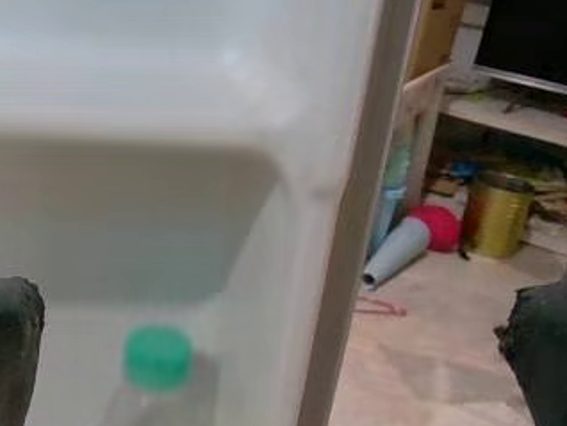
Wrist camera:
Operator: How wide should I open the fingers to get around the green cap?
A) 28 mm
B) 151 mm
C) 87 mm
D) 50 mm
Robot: A)
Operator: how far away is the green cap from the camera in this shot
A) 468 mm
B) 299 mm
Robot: B)
